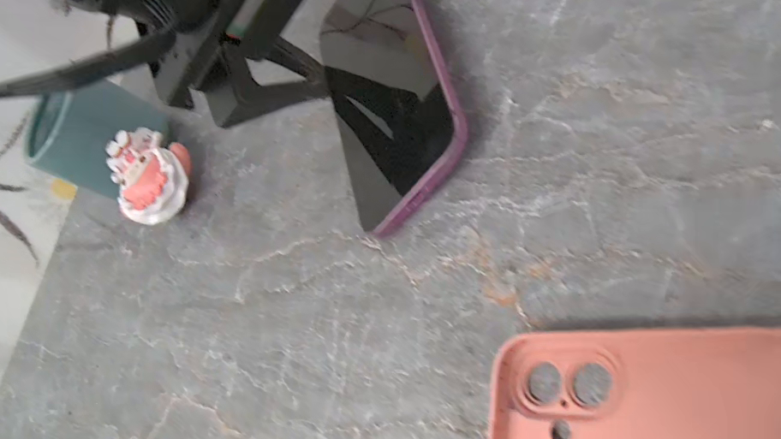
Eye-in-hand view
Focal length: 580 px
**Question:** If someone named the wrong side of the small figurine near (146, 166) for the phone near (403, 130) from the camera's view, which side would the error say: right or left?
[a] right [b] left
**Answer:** [b]

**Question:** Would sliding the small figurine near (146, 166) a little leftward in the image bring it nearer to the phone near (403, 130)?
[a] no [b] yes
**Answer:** [a]

